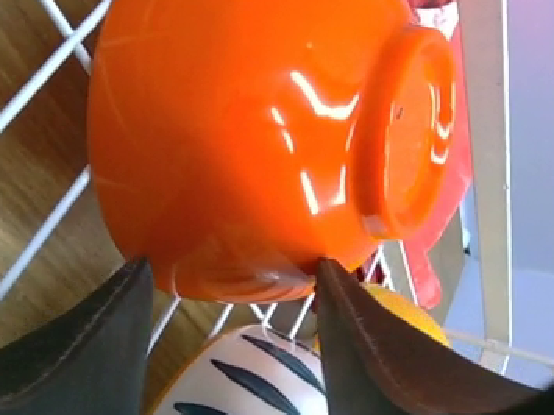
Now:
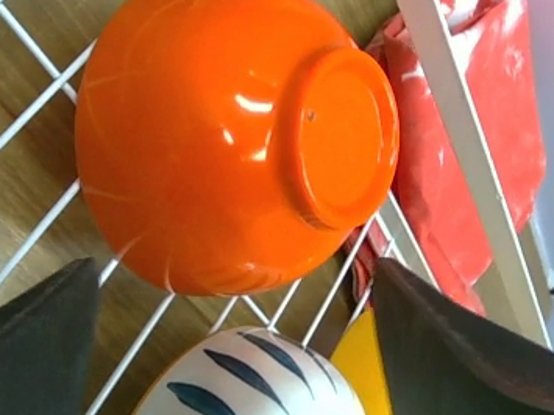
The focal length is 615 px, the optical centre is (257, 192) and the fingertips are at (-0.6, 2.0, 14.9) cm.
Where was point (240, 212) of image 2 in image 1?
[302, 218]
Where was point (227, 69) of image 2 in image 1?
[293, 43]
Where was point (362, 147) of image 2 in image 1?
[421, 144]
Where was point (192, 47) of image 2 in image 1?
[257, 12]
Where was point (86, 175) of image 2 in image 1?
[98, 161]
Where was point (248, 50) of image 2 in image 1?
[318, 23]
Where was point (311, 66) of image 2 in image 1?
[397, 51]
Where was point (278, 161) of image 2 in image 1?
[358, 162]
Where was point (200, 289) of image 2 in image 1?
[209, 296]
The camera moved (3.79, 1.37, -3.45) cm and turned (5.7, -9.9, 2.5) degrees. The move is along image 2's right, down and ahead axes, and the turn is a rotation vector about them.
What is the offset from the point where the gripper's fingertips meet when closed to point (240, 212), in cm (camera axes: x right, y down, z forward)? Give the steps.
Match in image 1: (302, 218)
Lens distortion: small
With the camera's turn undone = (302, 218) rotated by (-5.7, 9.9, -2.5) degrees = (415, 277)
Parallax in x = 415 − 240 = 175 px
Pixels from centre = 415 − 257 = 158 px
Depth = (focal length × move right − pixels from centre × move ahead) ÷ parallax = (615 × 3.79 − 158 × (-3.45)) ÷ 175 = (2330.85 − (-545.1)) ÷ 175 = 2875.95 ÷ 175 = 16.4 cm
Right of the camera = (x − centre x) × depth ÷ focal length = (240 − 257) × 16.4 ÷ 615 = -0.5 cm
Down from the camera = (y − centre y) × depth ÷ focal length = (212 − 192) × 16.4 ÷ 615 = 0.5 cm
From the fingertips = (right, down, depth) − fingertips = (-0.5, 0.5, 16.4) − (-0.6, 2.0, 14.9) = (0.1, -1.5, 1.5) cm
Between the fingers? no
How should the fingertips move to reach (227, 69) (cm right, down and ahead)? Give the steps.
Match in image 1: (293, 43)
Lens distortion: small
With the camera's turn undone = (293, 43) rotated by (-5.7, 9.9, -2.5) degrees = (395, 100)
Parallax in x = 395 − 227 = 168 px
Pixels from centre = 395 − 257 = 138 px
Depth = (focal length × move right − pixels from centre × move ahead) ÷ parallax = (615 × 3.79 − 138 × (-3.45)) ÷ 168 = (2330.85 − (-476.1)) ÷ 168 = 2806.95 ÷ 168 = 16.7 cm
Right of the camera = (x − centre x) × depth ÷ focal length = (227 − 257) × 16.7 ÷ 615 = -0.8 cm
Down from the camera = (y − centre y) × depth ÷ focal length = (69 − 192) × 16.7 ÷ 615 = -3.3 cm
From the fingertips = (right, down, depth) − fingertips = (-0.8, -3.3, 16.7) − (-0.6, 2.0, 14.9) = (-0.2, -5.3, 1.8) cm
Between the fingers? no
